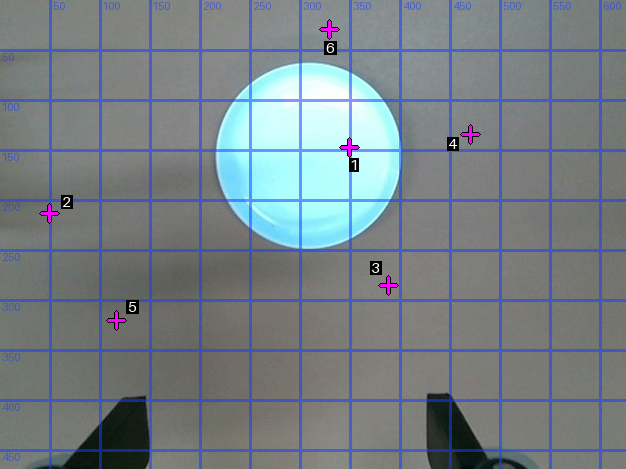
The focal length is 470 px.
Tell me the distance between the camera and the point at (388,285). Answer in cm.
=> 52.8 centimetres
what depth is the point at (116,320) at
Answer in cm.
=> 53.3 centimetres
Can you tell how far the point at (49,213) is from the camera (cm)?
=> 50.0 centimetres
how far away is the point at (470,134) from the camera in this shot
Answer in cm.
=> 48.7 centimetres
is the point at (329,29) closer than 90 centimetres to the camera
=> Yes
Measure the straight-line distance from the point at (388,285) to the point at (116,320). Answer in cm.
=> 30.7 centimetres
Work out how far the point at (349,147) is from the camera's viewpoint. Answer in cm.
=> 48.5 centimetres
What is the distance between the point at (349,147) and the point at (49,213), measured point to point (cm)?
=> 32.3 centimetres
